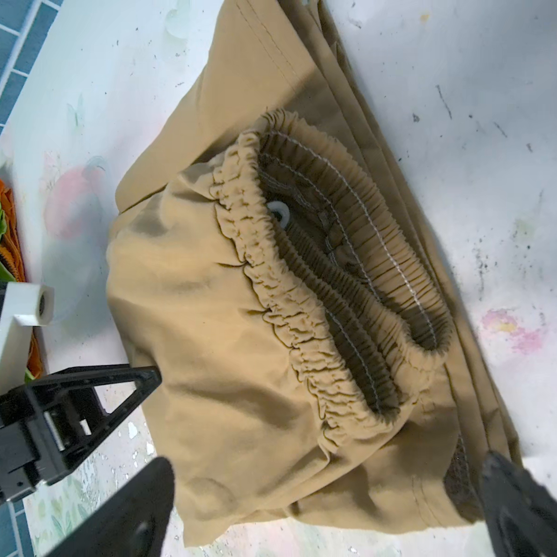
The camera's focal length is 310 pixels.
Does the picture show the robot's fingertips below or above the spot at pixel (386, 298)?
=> below
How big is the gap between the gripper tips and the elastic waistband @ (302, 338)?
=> 0.06 metres
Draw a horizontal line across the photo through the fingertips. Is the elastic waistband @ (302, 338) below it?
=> no
